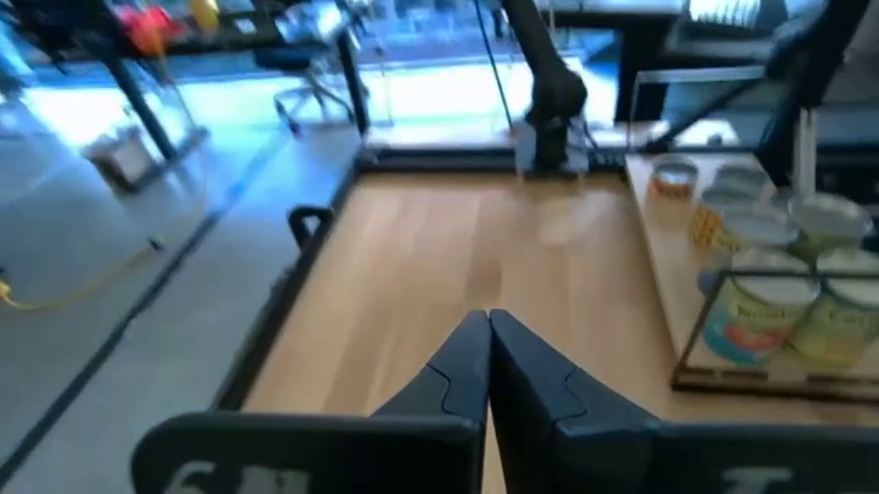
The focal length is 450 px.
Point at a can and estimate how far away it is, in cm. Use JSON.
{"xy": [761, 303], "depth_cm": 38.6}
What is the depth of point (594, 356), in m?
0.521
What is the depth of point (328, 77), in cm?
308.7
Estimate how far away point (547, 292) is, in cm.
60.1
